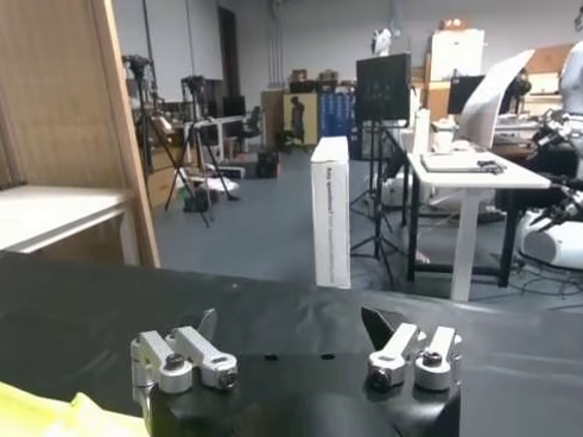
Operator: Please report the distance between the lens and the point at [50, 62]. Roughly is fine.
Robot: 1.52 m
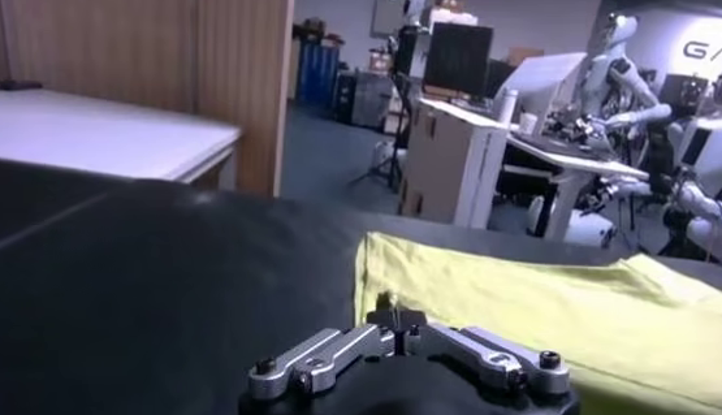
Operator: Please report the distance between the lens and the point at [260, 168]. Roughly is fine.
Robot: 1.18 m
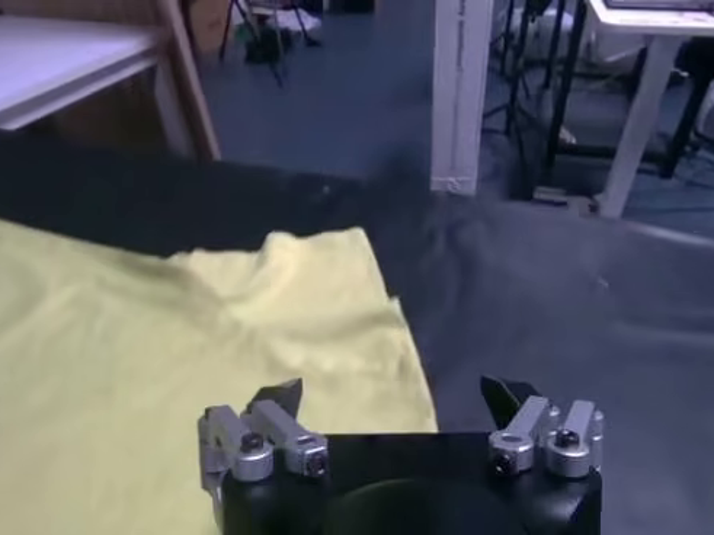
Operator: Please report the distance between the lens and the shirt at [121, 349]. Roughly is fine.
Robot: 0.36 m
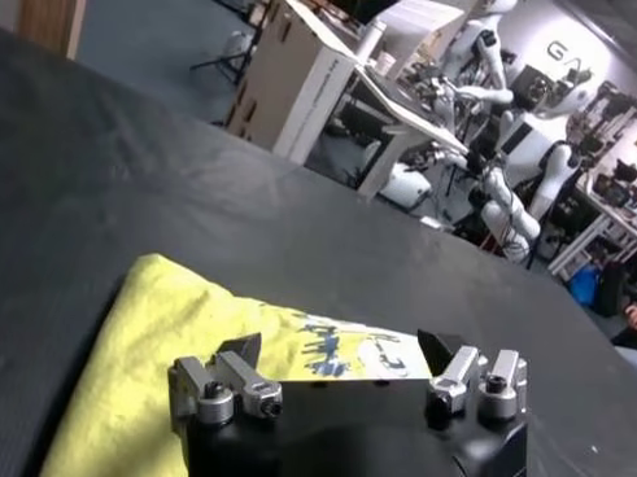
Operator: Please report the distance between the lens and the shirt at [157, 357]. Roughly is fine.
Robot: 0.25 m
